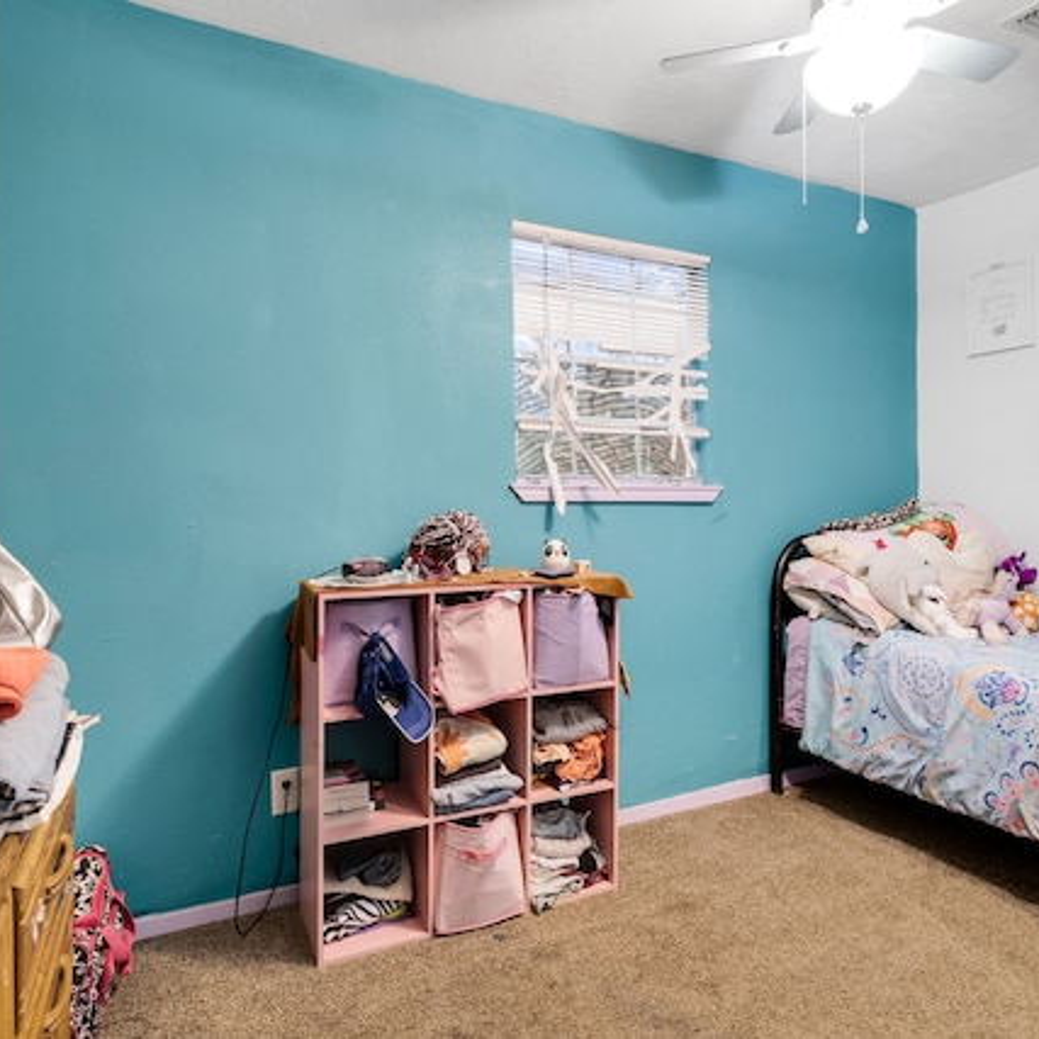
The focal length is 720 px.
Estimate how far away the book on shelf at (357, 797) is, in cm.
185.4
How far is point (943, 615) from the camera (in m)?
2.458
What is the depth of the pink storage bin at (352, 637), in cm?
183.0
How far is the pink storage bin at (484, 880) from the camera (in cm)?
190.4
